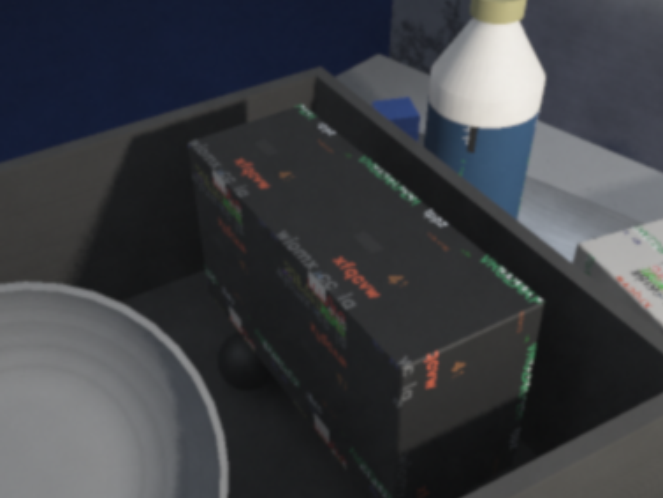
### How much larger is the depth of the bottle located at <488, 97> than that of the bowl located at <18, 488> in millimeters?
172

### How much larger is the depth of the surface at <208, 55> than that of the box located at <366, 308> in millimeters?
1991

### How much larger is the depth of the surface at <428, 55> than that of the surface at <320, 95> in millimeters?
1661

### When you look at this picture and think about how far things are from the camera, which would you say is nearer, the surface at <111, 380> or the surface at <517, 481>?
surface at <517, 481>

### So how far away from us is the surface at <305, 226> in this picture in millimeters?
391

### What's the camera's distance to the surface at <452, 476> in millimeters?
388

